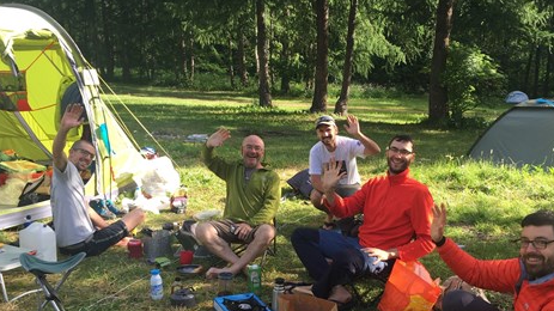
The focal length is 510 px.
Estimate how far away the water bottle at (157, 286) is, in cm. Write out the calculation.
Opposite edges: (155, 268), (157, 300)
Real size across the line of sight: about 26.3 cm
Size in pixels = sqrt((157 - 155)^2 + (300 - 268)^2) = 32 px
Distance from the camera = focal length * real size / size in pixels = 510 * 26.3 / 32 = 419.2 cm
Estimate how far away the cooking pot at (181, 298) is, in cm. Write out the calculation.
Opposite edges: (169, 297), (196, 297)
Real size across the line of sight: about 21.2 cm
Size in pixels = 196 - 169 = 27 px
Distance from the camera = focal length * real size / size in pixels = 510 * 21.2 / 27 = 400.4 cm
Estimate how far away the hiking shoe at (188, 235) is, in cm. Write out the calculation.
Opposite edges: (187, 220), (187, 250)
Real size across the line of sight: about 30.6 cm
Size in pixels = 250 - 220 = 30 px
Distance from the camera = focal length * real size / size in pixels = 510 * 30.6 / 30 = 520.2 cm
